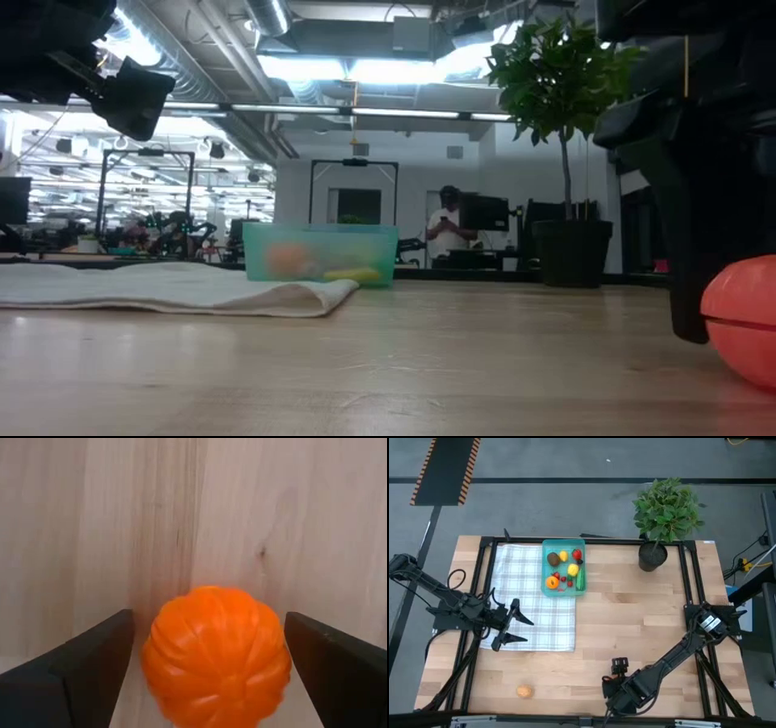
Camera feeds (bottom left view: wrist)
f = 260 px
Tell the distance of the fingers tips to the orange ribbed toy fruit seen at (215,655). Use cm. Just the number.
3.4
